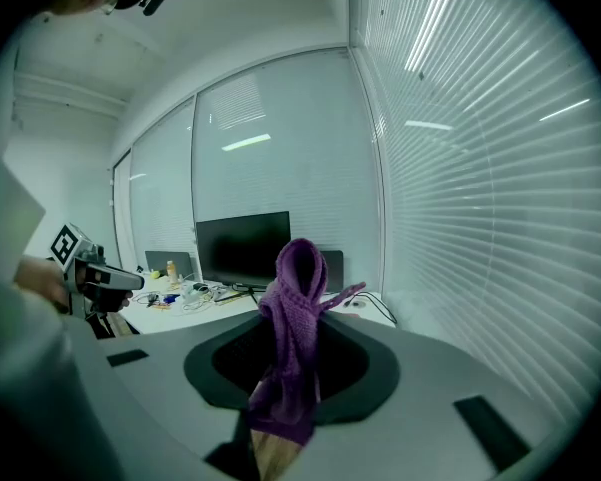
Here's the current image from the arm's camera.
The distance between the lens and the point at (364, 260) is 0.817m.
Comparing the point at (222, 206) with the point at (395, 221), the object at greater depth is the point at (222, 206).
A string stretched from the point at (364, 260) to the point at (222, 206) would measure 0.951m.
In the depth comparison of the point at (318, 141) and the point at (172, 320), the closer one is the point at (172, 320).
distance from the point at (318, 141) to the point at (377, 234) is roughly 0.610m
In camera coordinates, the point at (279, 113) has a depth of 0.765m.
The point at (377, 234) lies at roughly 0.780m from the camera.
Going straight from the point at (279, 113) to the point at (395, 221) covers 0.912m.
